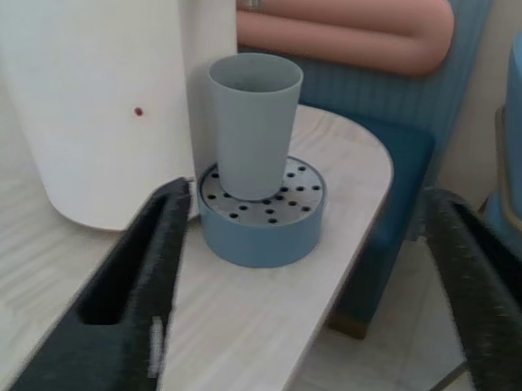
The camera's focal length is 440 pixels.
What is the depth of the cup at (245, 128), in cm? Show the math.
Real span ≈ 12.7 cm
Endpoints: (232, 195), (260, 53)
Span in the image = sqrt((260 - 232)^2 + (195 - 53)^2) = 145 px
Distance = focal length * real span / span in the image = 440 * 12.7 / 145 = 38.5 cm
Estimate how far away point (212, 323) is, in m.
0.359
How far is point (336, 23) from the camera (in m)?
1.173
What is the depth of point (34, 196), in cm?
50.0
